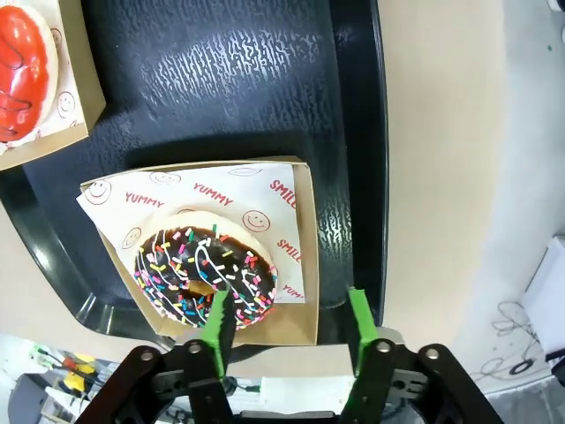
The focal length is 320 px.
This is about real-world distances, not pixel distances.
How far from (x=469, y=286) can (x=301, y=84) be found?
0.21 meters

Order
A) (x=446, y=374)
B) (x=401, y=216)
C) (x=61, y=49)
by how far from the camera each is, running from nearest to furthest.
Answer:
(x=446, y=374), (x=61, y=49), (x=401, y=216)

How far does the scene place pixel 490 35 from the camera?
0.424 ft

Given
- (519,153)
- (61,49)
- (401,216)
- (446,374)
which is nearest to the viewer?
(446,374)

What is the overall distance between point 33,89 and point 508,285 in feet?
6.15

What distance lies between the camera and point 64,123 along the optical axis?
0.16 metres

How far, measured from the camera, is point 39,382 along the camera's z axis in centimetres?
303.9

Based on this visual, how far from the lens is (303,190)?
17.7 cm

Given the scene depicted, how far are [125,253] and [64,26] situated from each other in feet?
0.47

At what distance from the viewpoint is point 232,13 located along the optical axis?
13.8cm

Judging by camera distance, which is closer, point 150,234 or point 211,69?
point 211,69

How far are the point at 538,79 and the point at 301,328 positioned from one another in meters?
1.21

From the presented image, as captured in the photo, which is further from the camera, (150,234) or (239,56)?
(150,234)

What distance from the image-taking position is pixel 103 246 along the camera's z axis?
0.776 feet

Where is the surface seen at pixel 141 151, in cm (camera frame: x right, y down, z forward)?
(-9.0, -4.3, 18.5)

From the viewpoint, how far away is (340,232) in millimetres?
209

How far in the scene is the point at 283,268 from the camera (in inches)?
8.46

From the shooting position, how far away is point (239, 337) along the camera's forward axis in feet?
0.77

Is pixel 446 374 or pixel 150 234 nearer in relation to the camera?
pixel 446 374

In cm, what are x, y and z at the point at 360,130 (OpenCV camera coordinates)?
(4.0, -4.7, 16.1)

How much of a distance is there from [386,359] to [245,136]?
0.14 metres

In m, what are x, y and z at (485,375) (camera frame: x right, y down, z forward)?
(1.583, 1.217, 1.944)

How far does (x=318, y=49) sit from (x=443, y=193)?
118mm
